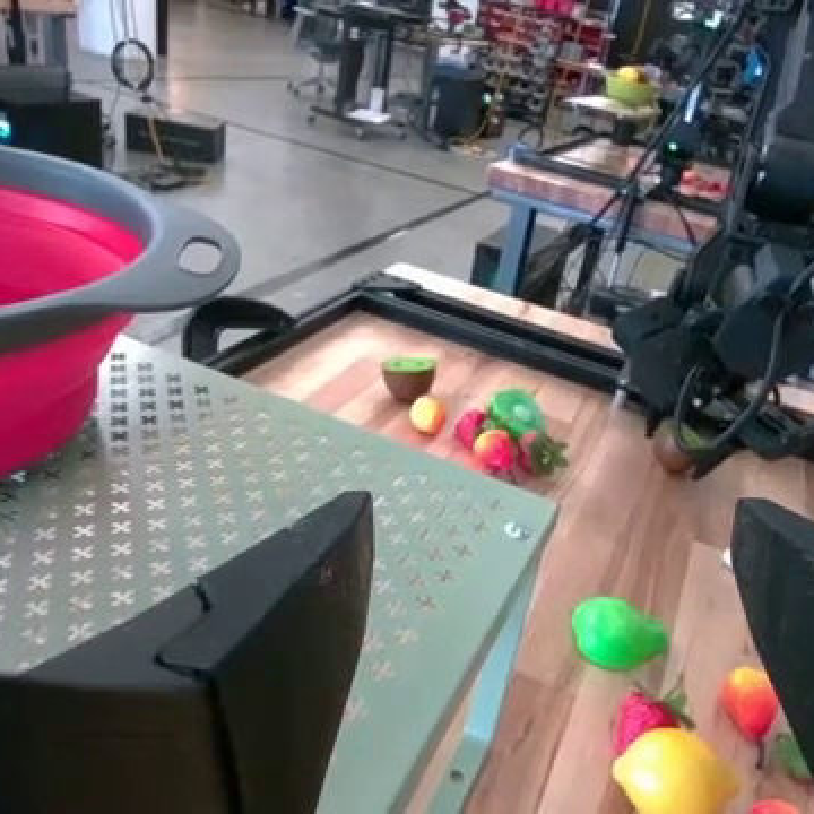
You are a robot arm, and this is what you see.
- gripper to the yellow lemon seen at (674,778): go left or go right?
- To line up with the yellow lemon seen at (674,778), the gripper must shift right.
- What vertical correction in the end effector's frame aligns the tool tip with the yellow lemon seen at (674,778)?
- The up/down offset of the yellow lemon seen at (674,778) from the tool axis, in gripper coordinates, is 21.8 centimetres down.
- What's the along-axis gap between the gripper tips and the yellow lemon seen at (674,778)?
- Ignoring sideways offset, the yellow lemon seen at (674,778) is ahead of the fingertips along the gripper's pointing direction by 16.1 centimetres.
